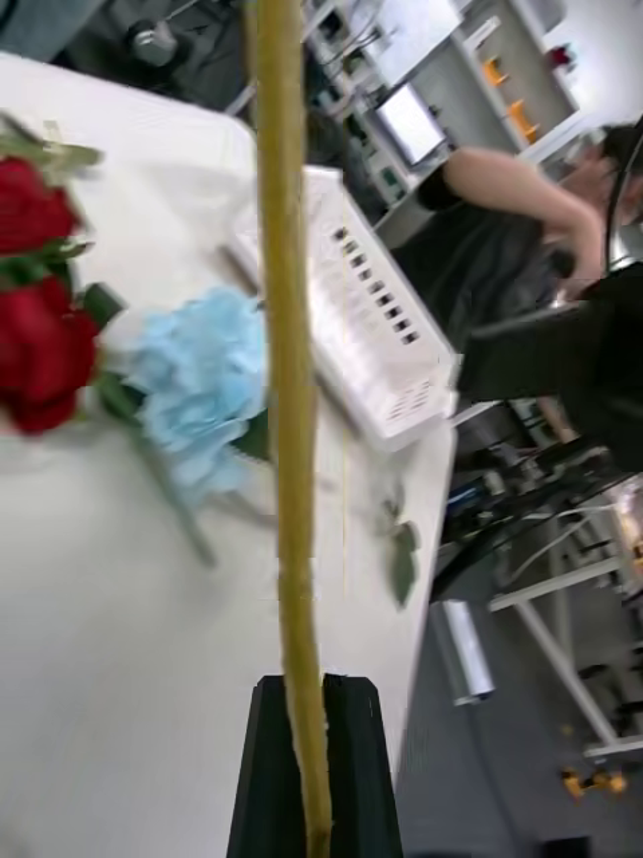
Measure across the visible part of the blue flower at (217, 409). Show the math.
Actual span ≈ 13.7 cm
Endpoints: (181, 309), (242, 479)
Span in the image = √((242 - 181)² + (479 - 309)²) = 181 px
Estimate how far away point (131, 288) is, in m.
0.472
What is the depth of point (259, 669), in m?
0.378
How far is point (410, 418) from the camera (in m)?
0.696
